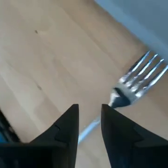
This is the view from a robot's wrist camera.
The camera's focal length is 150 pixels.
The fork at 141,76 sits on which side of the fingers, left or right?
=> right
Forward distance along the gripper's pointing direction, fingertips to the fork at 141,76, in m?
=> 0.046 m
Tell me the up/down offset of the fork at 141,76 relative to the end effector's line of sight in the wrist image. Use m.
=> up: 0.010 m
